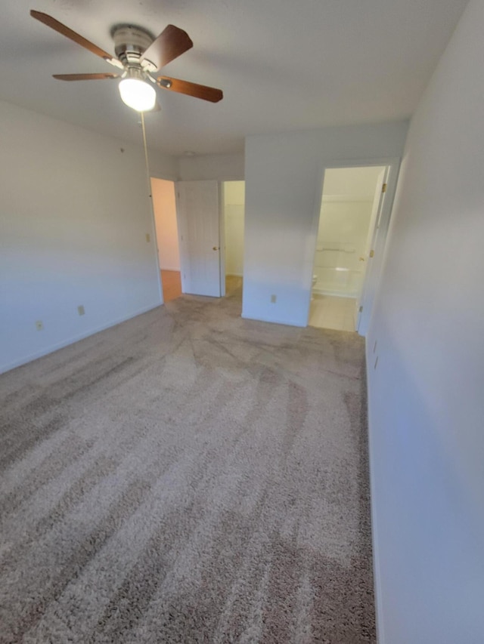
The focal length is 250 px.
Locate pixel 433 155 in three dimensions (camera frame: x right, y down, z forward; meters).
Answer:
(1.08, -0.94, 1.44)

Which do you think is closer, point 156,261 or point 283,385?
point 283,385

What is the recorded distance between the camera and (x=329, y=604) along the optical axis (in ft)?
3.32

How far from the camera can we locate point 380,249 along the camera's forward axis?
10.1ft

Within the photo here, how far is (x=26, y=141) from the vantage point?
243cm

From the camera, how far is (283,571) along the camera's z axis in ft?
3.62

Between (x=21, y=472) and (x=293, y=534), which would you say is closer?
(x=293, y=534)

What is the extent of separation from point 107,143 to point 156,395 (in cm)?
315

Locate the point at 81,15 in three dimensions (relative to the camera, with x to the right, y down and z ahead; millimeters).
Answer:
(-815, -1557, 1292)

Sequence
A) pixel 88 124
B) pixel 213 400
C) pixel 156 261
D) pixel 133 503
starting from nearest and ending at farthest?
1. pixel 133 503
2. pixel 213 400
3. pixel 88 124
4. pixel 156 261

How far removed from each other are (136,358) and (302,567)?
2293mm

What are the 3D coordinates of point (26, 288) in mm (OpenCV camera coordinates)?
(-2204, -341, 2609)

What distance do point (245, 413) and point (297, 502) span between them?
744 millimetres

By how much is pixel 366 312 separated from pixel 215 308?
2.33 metres

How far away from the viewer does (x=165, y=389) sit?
7.47 ft

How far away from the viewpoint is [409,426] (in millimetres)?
1043

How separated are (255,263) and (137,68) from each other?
2429mm

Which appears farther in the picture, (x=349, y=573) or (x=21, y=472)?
(x=21, y=472)

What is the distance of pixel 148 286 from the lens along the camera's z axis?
13.8ft

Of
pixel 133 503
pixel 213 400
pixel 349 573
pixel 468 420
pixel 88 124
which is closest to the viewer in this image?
pixel 468 420

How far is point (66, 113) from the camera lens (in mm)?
2479

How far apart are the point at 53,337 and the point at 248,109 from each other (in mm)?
3126

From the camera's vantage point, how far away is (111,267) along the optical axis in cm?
350
